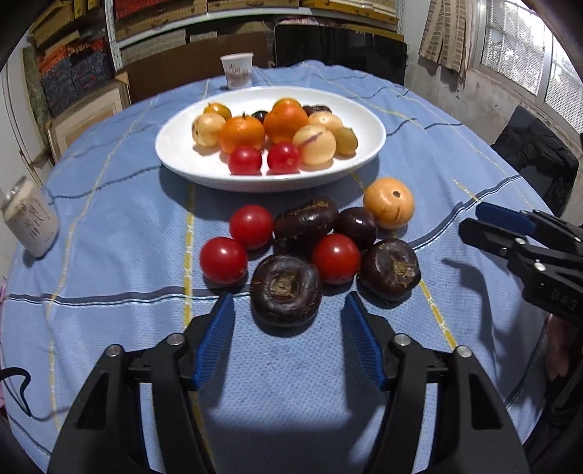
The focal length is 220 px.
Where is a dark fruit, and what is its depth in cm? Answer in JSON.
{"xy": [286, 285], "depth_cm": 11.9}
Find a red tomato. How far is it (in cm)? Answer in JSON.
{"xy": [335, 255], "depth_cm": 12.4}
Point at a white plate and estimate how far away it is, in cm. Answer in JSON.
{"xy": [175, 143], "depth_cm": 21.1}
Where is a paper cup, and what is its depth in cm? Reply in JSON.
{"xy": [237, 66], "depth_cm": 36.1}
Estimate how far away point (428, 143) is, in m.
0.24
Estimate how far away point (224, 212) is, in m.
0.18
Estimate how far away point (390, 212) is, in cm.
14.9
